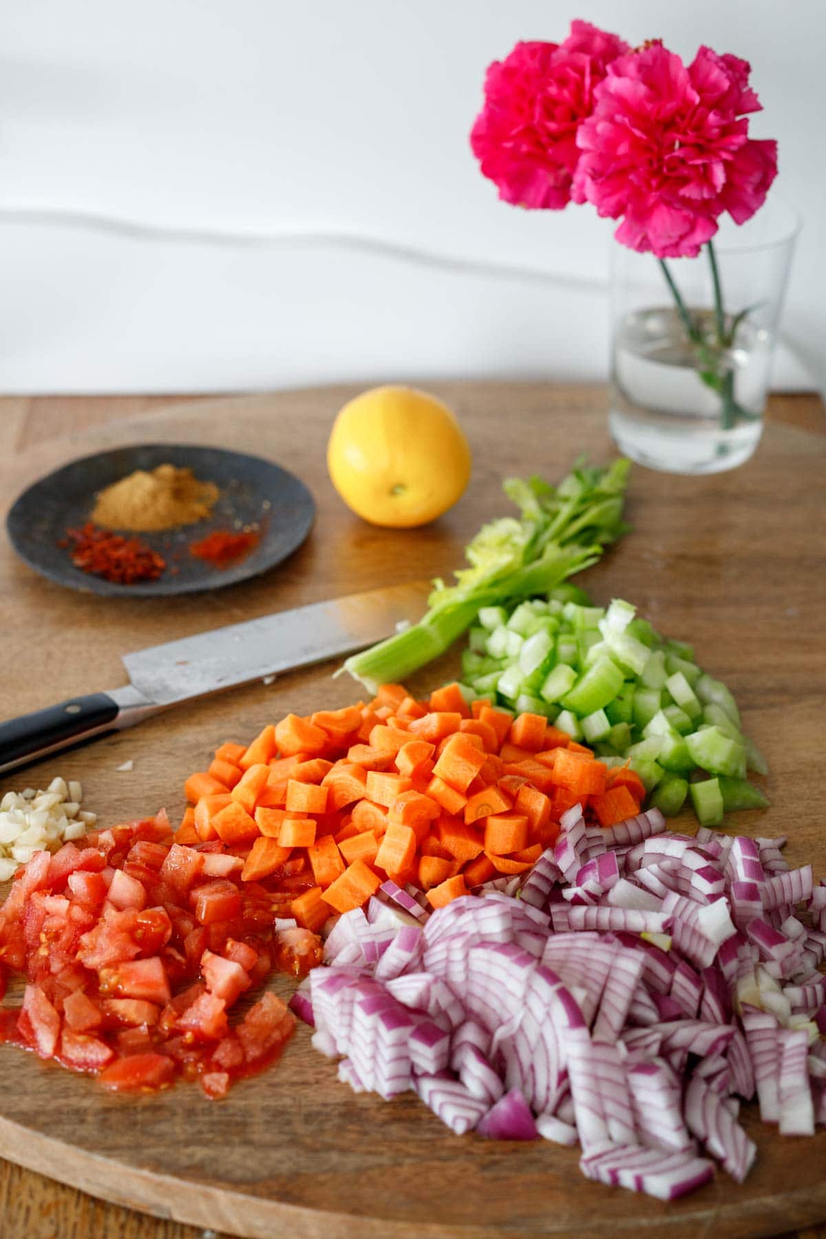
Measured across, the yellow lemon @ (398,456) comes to 61 millimeters.
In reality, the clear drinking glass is 73 millimeters wide.
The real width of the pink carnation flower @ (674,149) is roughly 80 millimeters.
